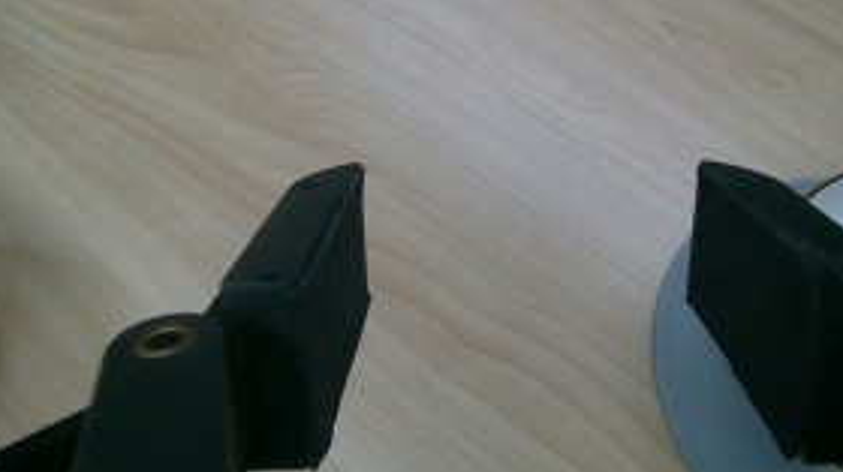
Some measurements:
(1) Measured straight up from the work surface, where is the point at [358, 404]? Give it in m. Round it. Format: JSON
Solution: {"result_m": 0.00}
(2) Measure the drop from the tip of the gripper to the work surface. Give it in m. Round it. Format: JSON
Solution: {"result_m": 0.18}
